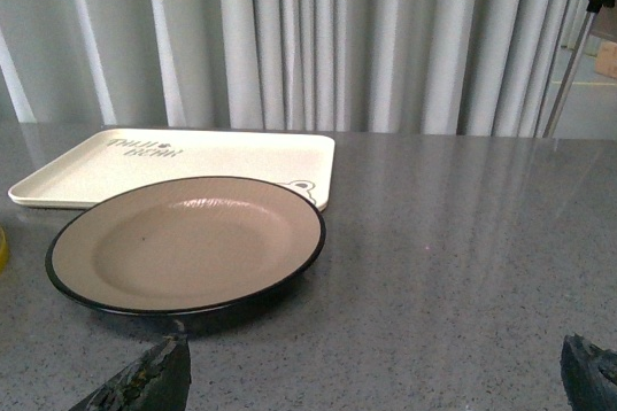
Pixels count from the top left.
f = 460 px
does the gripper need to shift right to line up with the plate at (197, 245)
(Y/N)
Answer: N
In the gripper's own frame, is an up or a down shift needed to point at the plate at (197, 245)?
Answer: For pointing at the plate at (197, 245), the required vertical shift in the tool frame is down.
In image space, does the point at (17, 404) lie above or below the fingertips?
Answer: The point at (17, 404) appears below the fingertips in the photo.
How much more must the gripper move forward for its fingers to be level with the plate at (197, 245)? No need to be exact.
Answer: To be level with the plate at (197, 245), the gripper must still advance 29 centimeters.
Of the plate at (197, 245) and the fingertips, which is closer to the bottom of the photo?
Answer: The fingertips are closer to the bottom edge than the plate at (197, 245).
